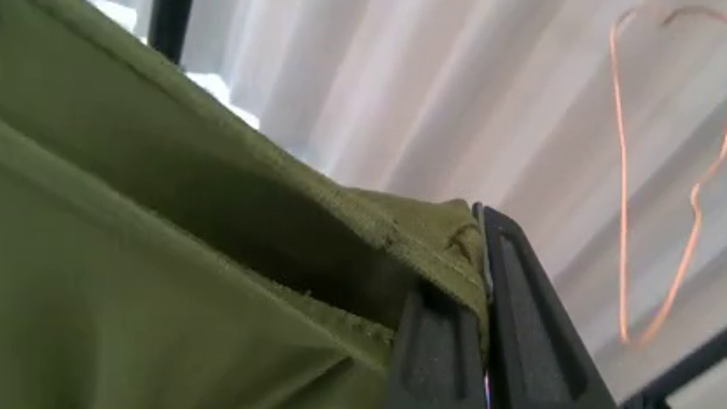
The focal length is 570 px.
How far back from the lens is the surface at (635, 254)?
110.0 centimetres
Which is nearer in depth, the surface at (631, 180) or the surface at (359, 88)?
The surface at (631, 180)
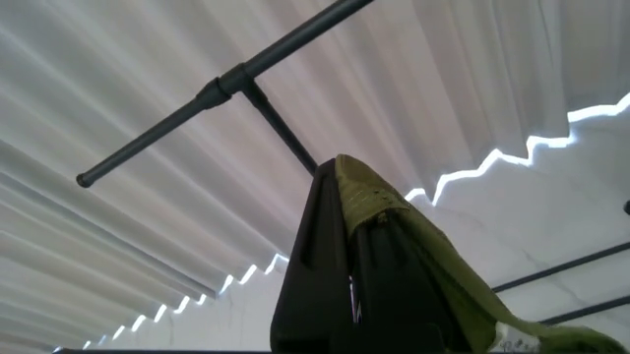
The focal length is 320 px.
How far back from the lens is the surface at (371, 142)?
133.7 centimetres
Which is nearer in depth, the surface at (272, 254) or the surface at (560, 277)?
The surface at (560, 277)
